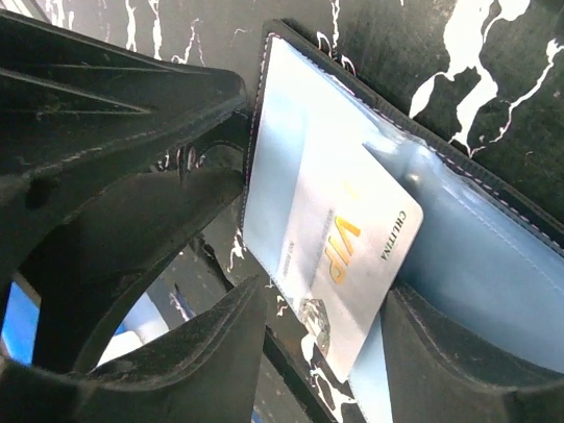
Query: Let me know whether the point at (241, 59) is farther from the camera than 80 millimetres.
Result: yes
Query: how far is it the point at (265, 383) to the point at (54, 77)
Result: 207 millimetres
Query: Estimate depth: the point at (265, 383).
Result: 280 millimetres
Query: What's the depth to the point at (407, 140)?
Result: 120 millimetres
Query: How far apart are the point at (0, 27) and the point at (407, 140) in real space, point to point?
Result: 122 millimetres
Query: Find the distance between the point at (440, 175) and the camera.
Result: 113 millimetres
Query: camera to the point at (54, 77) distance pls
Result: 149 millimetres
